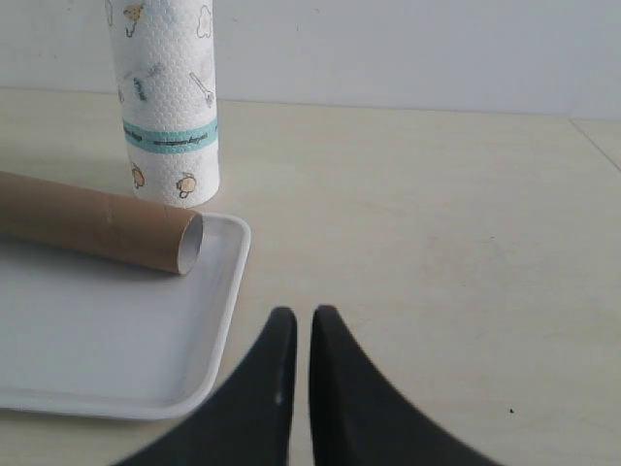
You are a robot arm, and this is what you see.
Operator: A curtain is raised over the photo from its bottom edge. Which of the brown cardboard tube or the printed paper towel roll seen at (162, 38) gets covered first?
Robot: the brown cardboard tube
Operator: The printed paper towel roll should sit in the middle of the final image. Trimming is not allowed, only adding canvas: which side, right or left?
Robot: left
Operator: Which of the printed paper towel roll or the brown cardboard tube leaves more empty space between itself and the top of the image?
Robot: the brown cardboard tube
